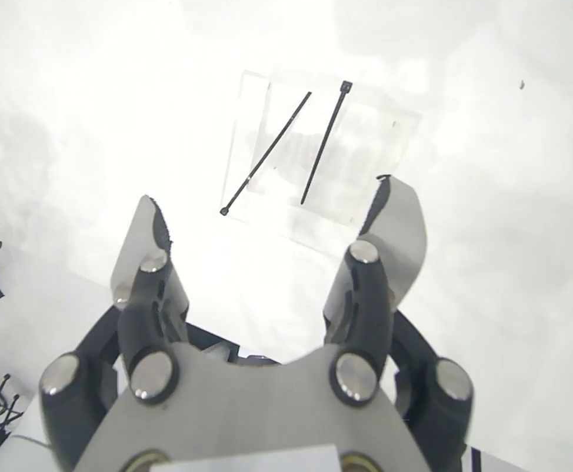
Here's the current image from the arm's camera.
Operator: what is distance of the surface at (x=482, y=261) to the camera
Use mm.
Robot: I'd say 194 millimetres.
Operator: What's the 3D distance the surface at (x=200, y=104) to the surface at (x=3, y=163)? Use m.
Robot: It's about 0.280 metres.
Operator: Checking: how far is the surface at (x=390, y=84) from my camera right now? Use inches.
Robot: Close to 5.9 inches.
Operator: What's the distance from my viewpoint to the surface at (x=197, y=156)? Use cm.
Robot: The depth is 20.4 centimetres.
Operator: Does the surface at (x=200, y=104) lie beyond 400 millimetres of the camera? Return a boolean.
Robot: False
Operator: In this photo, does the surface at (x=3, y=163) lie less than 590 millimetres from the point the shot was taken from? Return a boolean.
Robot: True
